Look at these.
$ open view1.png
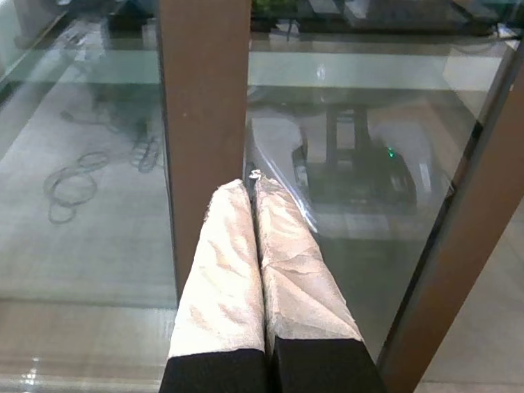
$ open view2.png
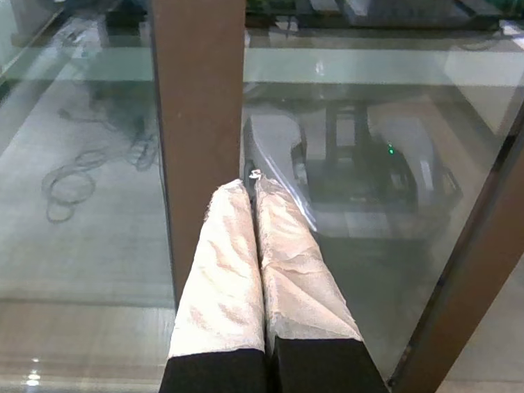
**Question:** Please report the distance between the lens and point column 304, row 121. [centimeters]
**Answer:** 50.4

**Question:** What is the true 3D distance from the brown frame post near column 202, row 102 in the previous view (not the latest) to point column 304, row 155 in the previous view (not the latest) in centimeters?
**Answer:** 15.8

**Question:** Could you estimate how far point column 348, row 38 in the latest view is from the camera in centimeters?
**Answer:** 44.6

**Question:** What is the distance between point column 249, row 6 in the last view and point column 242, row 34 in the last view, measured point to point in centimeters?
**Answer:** 4.4

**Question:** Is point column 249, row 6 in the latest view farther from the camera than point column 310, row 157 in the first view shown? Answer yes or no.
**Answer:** no

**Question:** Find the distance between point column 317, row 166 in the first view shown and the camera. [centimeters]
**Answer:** 55.1

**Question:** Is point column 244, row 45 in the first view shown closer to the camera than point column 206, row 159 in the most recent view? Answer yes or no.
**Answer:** yes

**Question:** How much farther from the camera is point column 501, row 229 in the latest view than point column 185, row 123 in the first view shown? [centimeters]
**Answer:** 18.8

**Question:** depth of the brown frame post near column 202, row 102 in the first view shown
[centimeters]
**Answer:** 42.4

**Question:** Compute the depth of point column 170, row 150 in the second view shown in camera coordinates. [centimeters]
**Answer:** 45.0

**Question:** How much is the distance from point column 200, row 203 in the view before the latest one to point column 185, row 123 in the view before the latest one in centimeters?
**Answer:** 10.2

